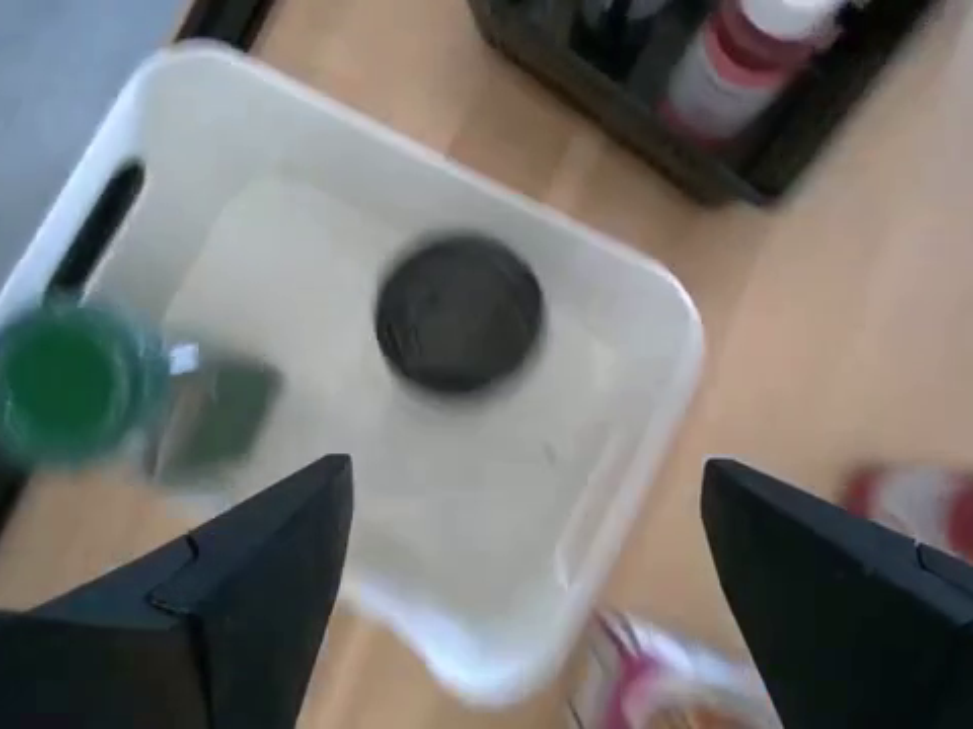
Is the dark-lidded jar at (459, 314) less than 3 centimetres from the gripper's fingertips? Answer in JSON. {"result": false}
What's the lateral misalignment of the green-lidded jar at (65, 381) relative to the jaws? Measure in centimetres. Answer in JSON. Positive means left. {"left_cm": 10.9}
my fingertips and the bin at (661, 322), less than 30 centimetres apart? Answer in JSON. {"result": true}
Forward distance along the tool axis, fingertips to the green-lidded jar at (65, 381)? Measure in centimetres. Answer in JSON. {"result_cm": 5.4}
